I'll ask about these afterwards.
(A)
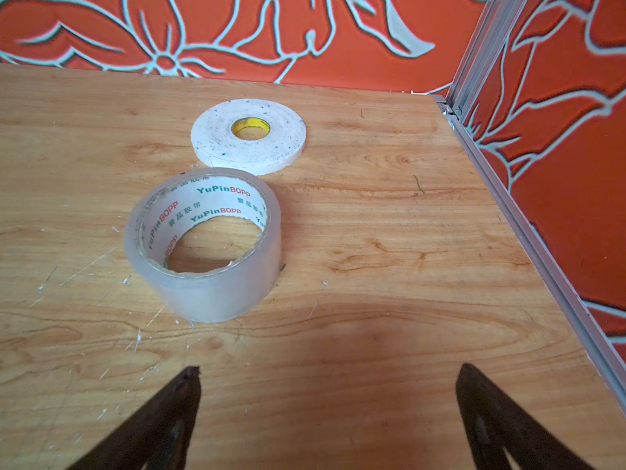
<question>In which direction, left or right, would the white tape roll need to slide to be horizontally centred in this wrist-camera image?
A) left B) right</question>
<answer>B)</answer>
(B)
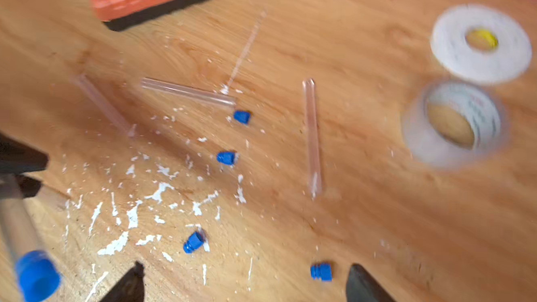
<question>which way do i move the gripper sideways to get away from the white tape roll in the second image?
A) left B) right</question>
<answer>A)</answer>
